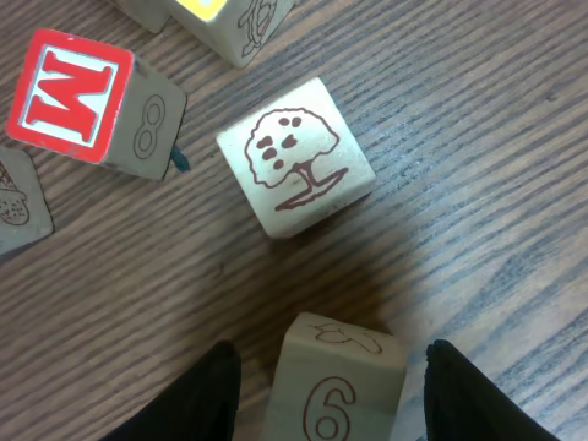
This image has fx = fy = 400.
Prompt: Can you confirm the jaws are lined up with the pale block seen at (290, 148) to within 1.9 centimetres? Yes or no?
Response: No.

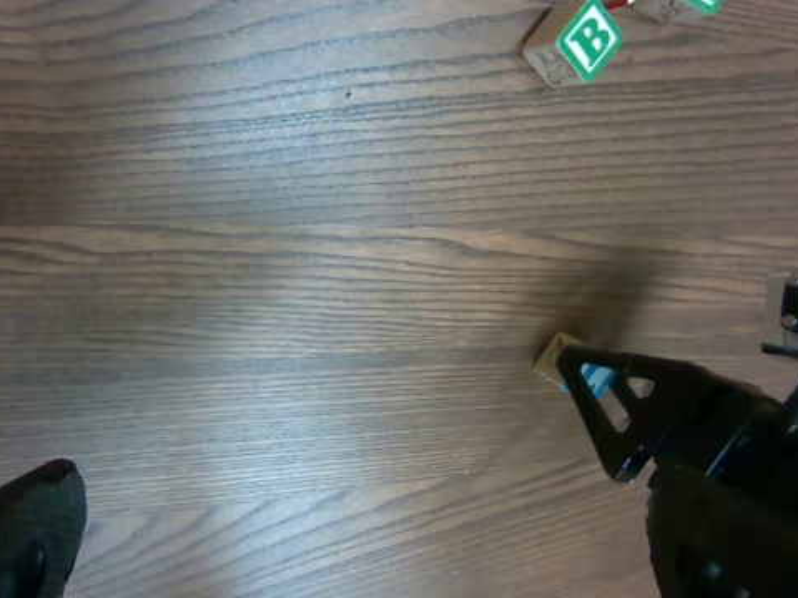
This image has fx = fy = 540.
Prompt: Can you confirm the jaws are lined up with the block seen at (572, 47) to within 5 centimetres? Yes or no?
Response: No.

